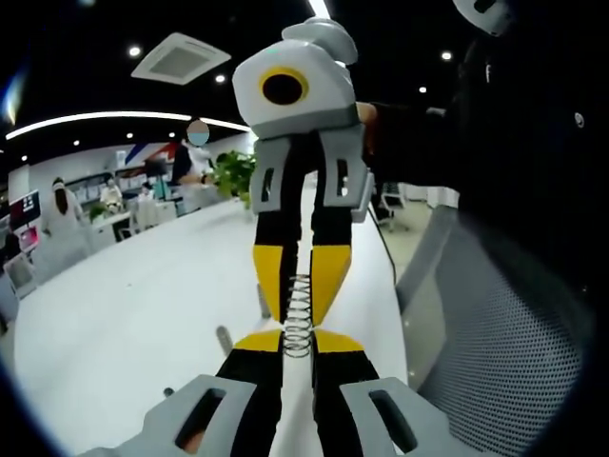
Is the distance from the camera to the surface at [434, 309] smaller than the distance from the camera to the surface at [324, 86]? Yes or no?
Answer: No
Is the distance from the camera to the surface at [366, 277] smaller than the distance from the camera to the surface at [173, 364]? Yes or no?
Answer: No
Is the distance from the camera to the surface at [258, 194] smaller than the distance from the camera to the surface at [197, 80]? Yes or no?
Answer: Yes
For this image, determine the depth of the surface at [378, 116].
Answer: It's about 0.198 m away.
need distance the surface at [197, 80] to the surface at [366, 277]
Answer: About 4.140 m apart.
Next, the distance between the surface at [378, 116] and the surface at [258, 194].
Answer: Approximately 0.179 m.
